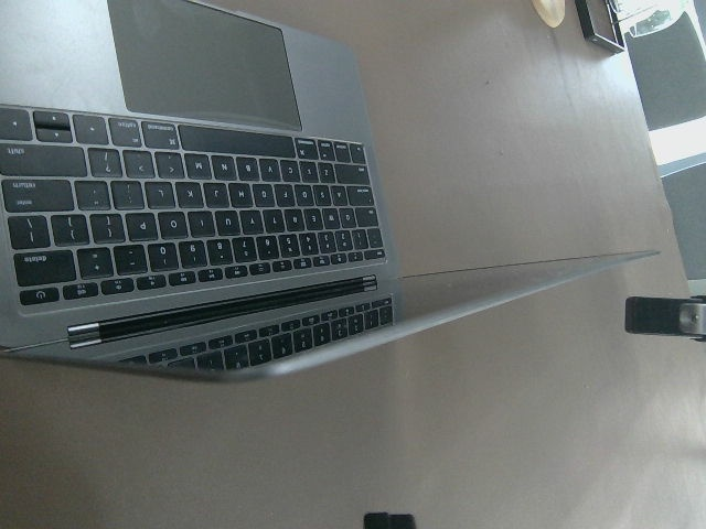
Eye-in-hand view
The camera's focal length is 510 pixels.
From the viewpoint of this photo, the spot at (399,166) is 19.6 inches away.
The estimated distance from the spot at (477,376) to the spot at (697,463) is 31.3 inches.
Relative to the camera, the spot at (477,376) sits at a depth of 20.7 inches.
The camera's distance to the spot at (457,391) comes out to 19.5 inches.
